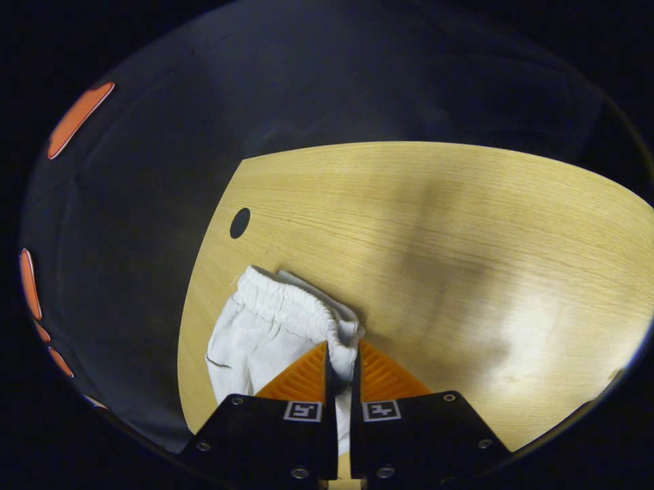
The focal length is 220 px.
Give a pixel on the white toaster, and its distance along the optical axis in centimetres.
Not in view
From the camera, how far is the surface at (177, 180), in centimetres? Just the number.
33.6
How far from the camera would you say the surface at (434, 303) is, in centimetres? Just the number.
13.3
